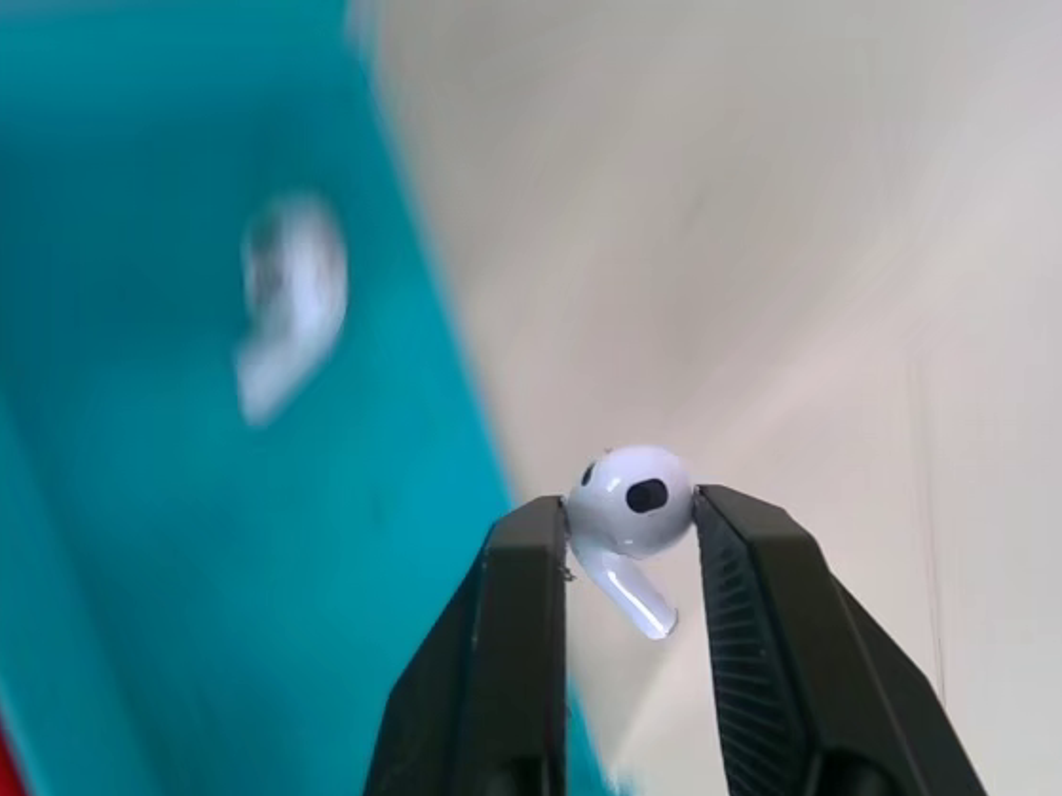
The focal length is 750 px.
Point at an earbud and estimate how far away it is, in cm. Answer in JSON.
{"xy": [629, 504], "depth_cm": 10.0}
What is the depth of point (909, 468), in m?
0.20
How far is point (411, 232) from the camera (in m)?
0.16
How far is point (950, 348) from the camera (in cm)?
20.3
